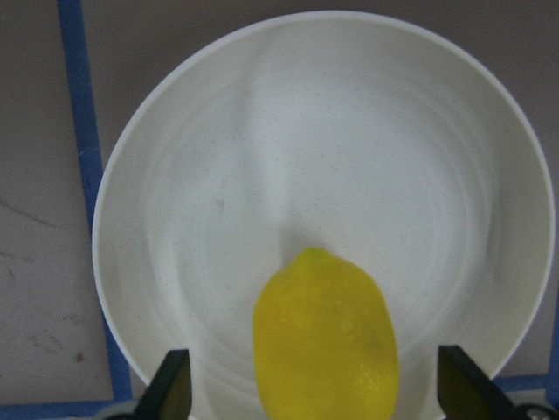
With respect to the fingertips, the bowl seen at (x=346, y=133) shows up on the right side of the frame.
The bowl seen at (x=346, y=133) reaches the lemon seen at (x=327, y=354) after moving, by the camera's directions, 0.013m left, 0.087m down and 0.040m back.
